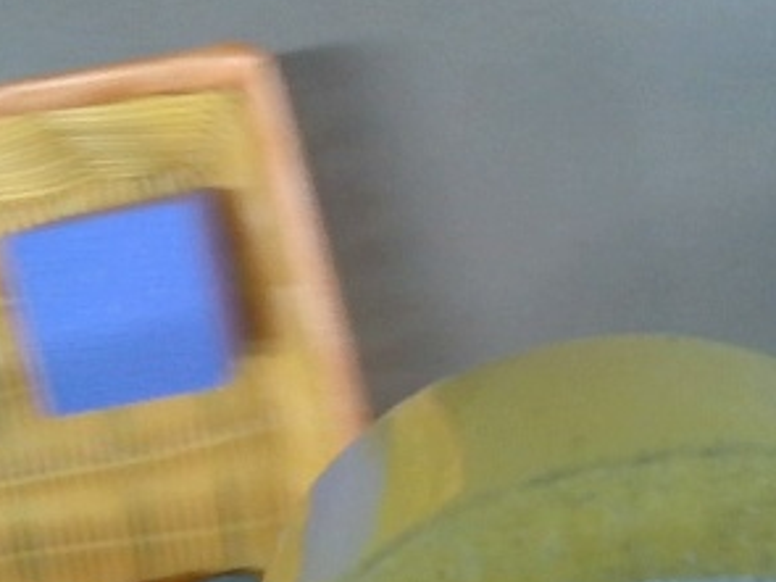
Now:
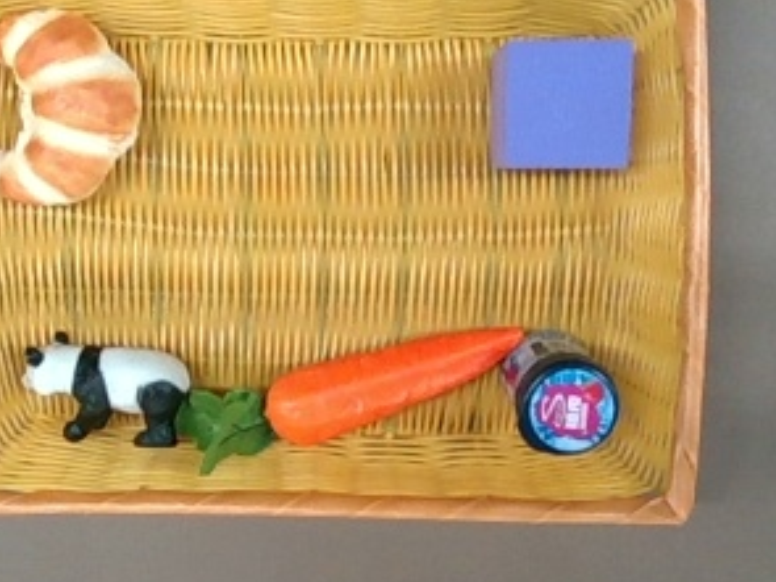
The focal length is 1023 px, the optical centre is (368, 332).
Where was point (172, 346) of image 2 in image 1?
out of view
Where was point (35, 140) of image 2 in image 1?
out of view
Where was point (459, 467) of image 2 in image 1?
out of view
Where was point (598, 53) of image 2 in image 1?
[144, 225]
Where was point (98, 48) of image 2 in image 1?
out of view
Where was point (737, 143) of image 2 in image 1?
[441, 269]
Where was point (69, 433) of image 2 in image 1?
out of view
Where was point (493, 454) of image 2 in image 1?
out of view
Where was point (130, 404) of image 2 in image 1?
out of view
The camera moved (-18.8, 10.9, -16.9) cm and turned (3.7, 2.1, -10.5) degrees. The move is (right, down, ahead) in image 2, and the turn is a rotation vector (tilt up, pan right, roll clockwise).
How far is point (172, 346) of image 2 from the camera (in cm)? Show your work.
Match in image 1: out of view, so can't triangulate
Depth by eye ≈ 57.2 cm
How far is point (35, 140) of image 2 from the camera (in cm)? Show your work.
Match in image 1: out of view, so can't triangulate
Depth by eye ≈ 51.7 cm
